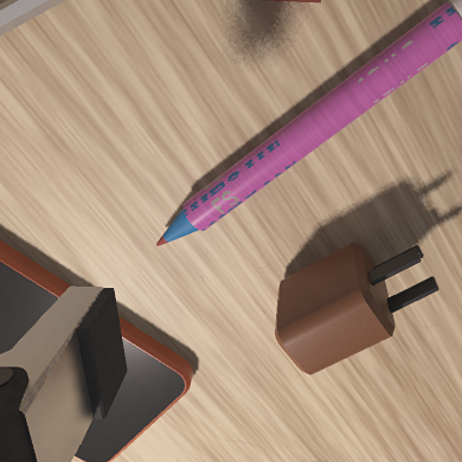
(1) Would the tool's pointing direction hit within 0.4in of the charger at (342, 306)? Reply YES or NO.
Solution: NO
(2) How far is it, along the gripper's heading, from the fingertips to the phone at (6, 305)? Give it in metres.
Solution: 0.063
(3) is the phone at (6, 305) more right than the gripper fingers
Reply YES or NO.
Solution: NO
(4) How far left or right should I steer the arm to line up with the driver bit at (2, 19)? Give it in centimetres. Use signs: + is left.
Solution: 8.9
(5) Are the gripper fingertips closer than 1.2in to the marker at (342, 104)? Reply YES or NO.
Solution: NO
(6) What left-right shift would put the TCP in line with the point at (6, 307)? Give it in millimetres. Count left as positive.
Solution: 111
